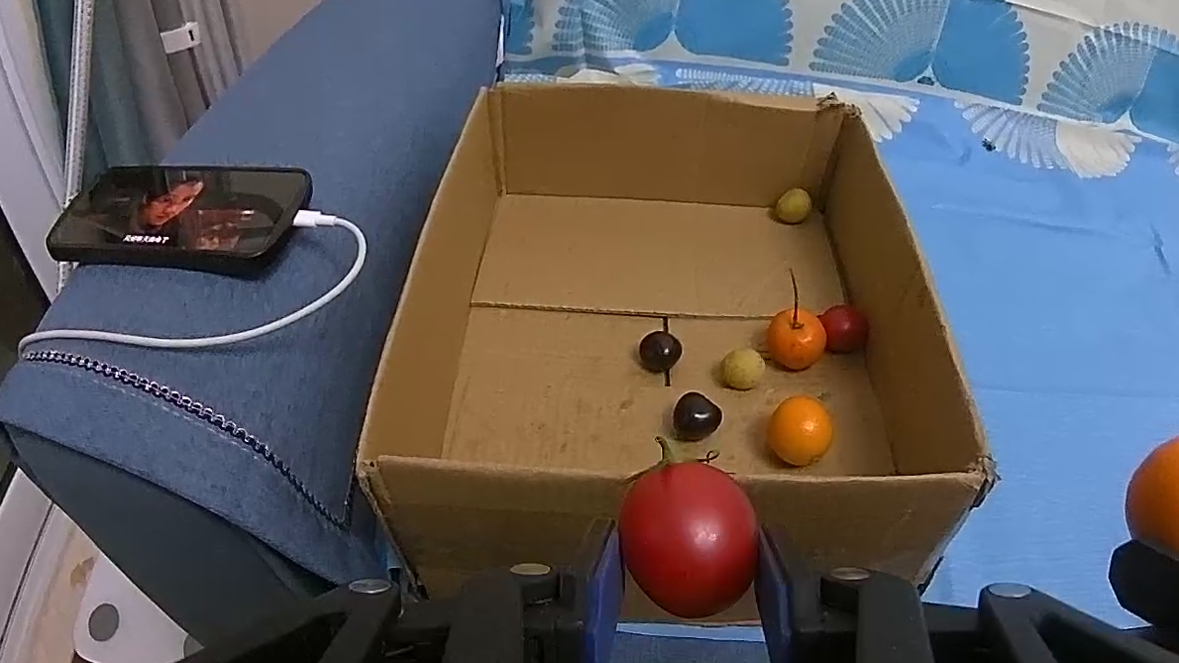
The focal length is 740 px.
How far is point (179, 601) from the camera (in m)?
0.332
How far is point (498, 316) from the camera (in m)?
0.484
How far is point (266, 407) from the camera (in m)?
0.299
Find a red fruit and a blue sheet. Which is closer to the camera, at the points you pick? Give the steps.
Red fruit: pixel (690, 539), depth ≈ 13.6 cm
Blue sheet: pixel (1156, 333), depth ≈ 56.8 cm
Depths: 13.6 < 56.8
Answer: red fruit
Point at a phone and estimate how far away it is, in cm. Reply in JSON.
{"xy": [182, 220], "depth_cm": 31.5}
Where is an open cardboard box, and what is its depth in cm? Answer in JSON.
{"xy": [433, 333], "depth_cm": 39.7}
